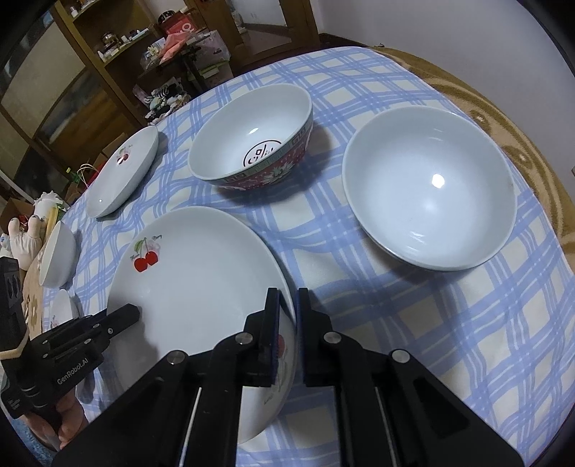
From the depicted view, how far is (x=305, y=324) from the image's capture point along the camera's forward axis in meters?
0.088

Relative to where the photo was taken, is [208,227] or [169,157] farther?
[169,157]

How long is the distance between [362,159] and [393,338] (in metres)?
0.105

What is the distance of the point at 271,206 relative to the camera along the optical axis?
0.176 metres

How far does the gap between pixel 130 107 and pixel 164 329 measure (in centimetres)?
134.7

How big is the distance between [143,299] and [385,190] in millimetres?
219

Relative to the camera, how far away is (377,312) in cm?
11.2

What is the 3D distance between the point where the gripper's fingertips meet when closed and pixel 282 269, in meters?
0.018

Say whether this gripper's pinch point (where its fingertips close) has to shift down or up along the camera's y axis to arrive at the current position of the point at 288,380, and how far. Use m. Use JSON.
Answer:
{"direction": "down", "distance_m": 0.035}

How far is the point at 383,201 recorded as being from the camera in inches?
5.24

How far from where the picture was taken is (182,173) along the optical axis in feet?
0.774

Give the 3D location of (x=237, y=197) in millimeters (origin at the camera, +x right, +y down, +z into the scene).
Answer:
(-43, -35, 187)

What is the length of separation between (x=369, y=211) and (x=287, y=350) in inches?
3.52

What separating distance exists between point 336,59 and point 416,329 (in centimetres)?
37.1

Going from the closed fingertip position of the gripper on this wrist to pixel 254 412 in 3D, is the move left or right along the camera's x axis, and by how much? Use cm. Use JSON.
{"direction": "left", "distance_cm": 2.0}

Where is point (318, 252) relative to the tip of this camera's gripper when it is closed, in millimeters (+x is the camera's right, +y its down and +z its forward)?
(20, -27, 16)

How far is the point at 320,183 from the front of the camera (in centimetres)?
17.2

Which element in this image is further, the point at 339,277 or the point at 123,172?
the point at 123,172

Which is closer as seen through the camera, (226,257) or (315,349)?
(315,349)

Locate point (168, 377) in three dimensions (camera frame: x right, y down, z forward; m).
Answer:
(-0.038, 0.045, 0.054)

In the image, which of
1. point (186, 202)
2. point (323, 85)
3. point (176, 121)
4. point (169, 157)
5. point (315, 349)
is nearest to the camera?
point (315, 349)

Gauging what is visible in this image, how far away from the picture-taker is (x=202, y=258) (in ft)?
0.525

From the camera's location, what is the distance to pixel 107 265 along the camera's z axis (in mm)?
217

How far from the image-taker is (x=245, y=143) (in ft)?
0.669

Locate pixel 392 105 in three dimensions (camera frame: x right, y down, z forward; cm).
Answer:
(11.0, -13.8, 18.1)

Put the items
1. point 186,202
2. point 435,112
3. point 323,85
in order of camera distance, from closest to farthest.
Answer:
point 435,112 → point 186,202 → point 323,85

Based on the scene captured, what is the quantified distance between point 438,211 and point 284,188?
122 mm
